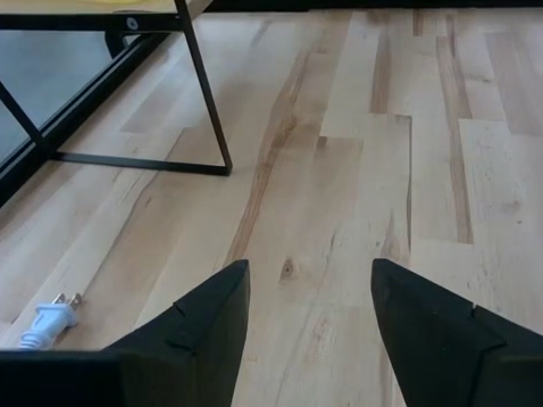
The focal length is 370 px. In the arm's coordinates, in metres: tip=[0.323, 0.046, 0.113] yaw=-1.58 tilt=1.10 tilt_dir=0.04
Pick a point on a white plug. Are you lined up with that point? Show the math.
White plug: pixel (57, 317)
Going straight down, the gripper lands at: (321, 399)
Offset right in the image ~ -0.165 m
Offset up in the image ~ 0.046 m
Image right, in the arm's axes = (cos(yaw), sin(yaw)) = (cos(-1.58), sin(-1.58)) = (-0.009, -1.000)
Image up, in the arm's axes = (-sin(yaw), cos(yaw)) = (1.000, -0.009)
Move = offset right * image right + offset up * image up = -0.165 * (-0.009, -1.000) + 0.046 * (1.000, -0.009) = (0.047, 0.165) m
Goal = tip + move = (0.323, 0.046) + (0.047, 0.165) = (0.370, 0.211) m
Distance to move = sqrt(0.047**2 + 0.165**2) = 0.172 m
Lined up (within 0.02 m)? 0.172 >= 0.02, so no
